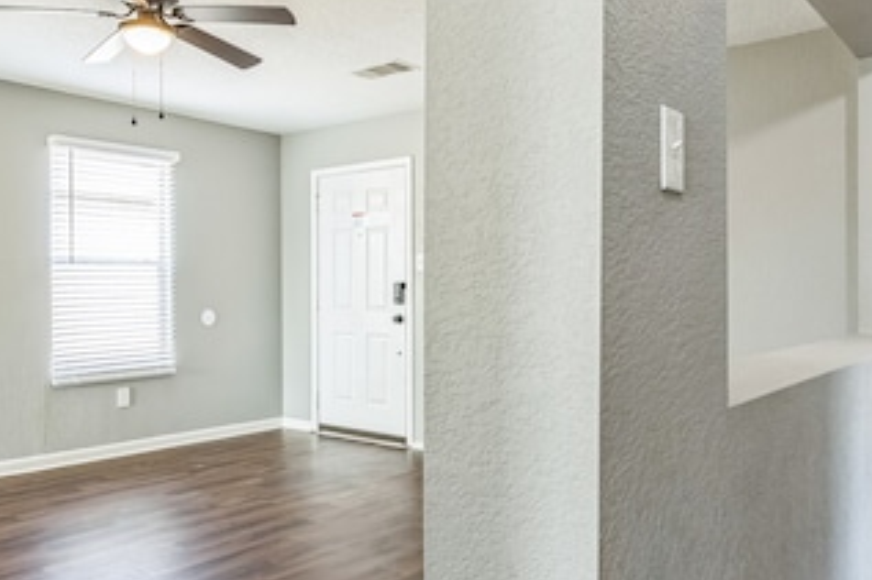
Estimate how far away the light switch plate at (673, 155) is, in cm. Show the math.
Edges: (672, 107), (672, 194)
Actual size: about 12.8 cm
Size in the image = 194 - 107 = 87 px
Focal length: about 780 px
Distance = focal length * actual size / size in the image = 780 * 12.8 / 87 = 114.8 cm
